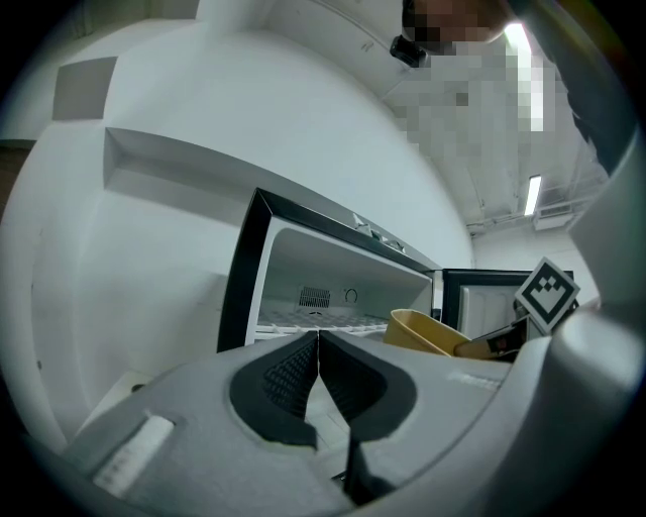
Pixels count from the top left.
1. Give me the range from the camera to the spot at pixel x=252, y=159. I need it in centimetres. Number only.
39.1
2. Checking: how far is the spot at pixel x=290, y=163 from the spot at pixel x=282, y=356? I need it in centimetres. Number only.
54.2
3. Depth of the spot at pixel x=282, y=356 from the viewer? I need it in centimetres. Number only.
7.0
4. Find the distance between the spot at pixel x=270, y=299 and the spot at pixel x=263, y=266. I need it in centimetres. Number only.
23.3
5. The spot at pixel x=252, y=159 is how far from the spot at pixel x=239, y=126? I need it in centimetres. Number only.
14.2
